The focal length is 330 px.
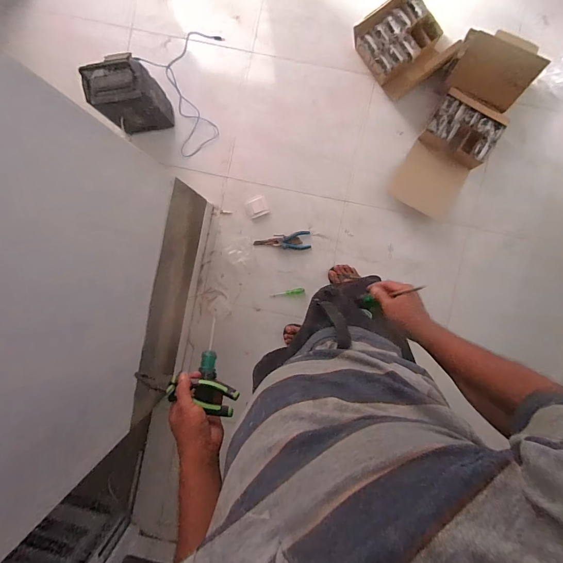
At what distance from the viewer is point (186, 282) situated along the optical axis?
4.023 ft

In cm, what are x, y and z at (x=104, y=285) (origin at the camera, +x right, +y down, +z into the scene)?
(-40.3, 1.0, 76.0)

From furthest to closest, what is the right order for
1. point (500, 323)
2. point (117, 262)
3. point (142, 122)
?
1. point (500, 323)
2. point (142, 122)
3. point (117, 262)

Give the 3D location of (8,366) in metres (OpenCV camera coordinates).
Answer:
(-0.447, 0.139, 0.545)

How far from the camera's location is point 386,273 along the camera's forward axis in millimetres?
1346

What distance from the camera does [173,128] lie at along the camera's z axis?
134.1 cm

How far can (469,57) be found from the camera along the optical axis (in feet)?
3.761

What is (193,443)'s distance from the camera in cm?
47.6

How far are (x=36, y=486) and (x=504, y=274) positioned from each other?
1566mm

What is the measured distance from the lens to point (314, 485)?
0.243 metres

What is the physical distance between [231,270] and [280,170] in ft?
1.535

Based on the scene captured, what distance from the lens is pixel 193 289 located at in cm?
137.8

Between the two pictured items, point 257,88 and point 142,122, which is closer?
point 142,122

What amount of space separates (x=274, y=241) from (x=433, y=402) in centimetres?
99.5

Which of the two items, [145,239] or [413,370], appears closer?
[413,370]

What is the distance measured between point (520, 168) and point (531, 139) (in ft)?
0.518

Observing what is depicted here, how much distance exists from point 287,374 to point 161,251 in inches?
25.89

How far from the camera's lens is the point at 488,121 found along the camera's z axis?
122.0 cm

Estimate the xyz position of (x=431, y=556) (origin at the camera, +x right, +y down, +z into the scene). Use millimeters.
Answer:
(76, 140, 170)

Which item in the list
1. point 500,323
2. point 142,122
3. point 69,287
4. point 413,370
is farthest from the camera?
point 500,323

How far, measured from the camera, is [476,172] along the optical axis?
1.280 meters

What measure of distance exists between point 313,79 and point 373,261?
764mm

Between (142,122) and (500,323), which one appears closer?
(142,122)
